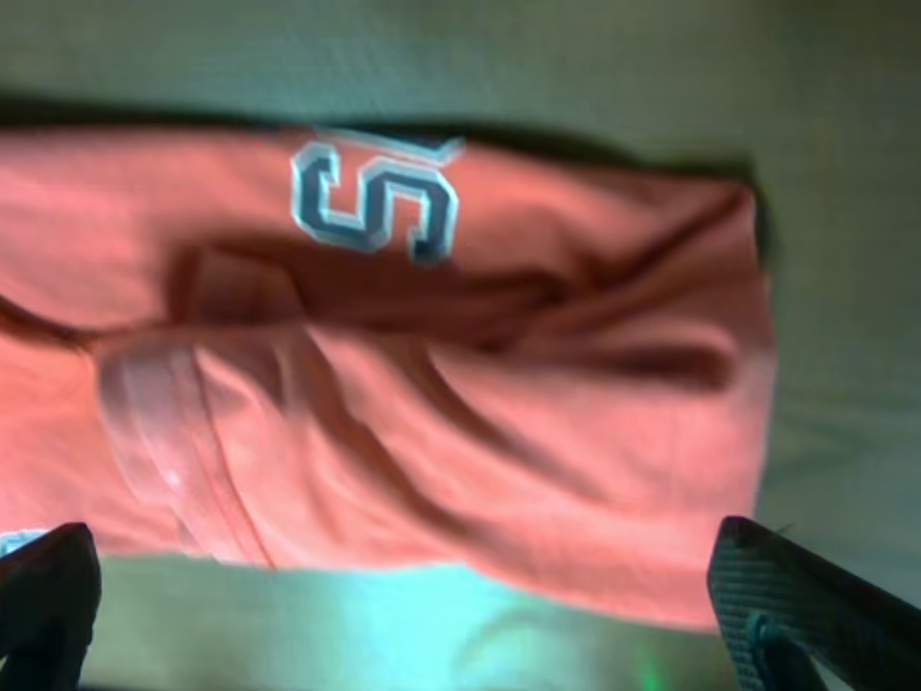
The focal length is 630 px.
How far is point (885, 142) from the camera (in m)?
0.17
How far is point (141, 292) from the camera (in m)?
0.21
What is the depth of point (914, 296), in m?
0.19
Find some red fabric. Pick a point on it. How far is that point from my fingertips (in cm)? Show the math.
Where the fingertips would meet: at (398, 571), depth: about 9.5 cm
Red fabric: at (313, 405), depth: about 18.0 cm
Ahead = object depth - fingertip depth = 18.0 - 9.5 = 8.5 cm
Right of the fingertips: about -2.4 cm
Down from the fingertips: about -1.7 cm
Distance = sqrt(ahead^2 + right^2 + down^2) = sqrt(8.5^2 + (-2.4)^2 + (-1.7)^2) = 9.0 cm
